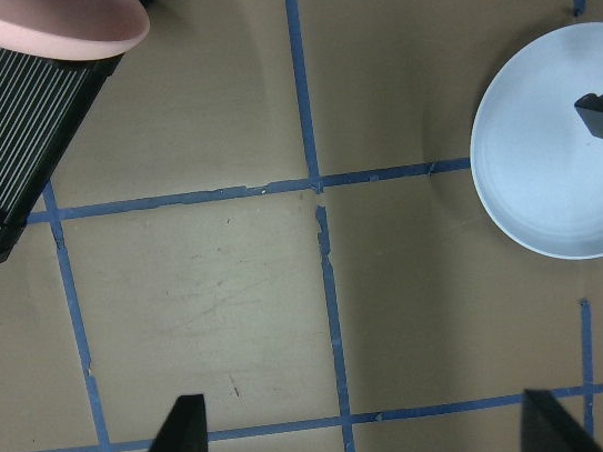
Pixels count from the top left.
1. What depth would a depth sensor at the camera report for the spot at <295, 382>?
about 502mm
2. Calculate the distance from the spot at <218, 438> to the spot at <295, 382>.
about 97mm
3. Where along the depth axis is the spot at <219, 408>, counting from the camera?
about 509mm
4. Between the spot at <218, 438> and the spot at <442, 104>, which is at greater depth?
the spot at <218, 438>
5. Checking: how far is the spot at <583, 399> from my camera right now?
about 501mm
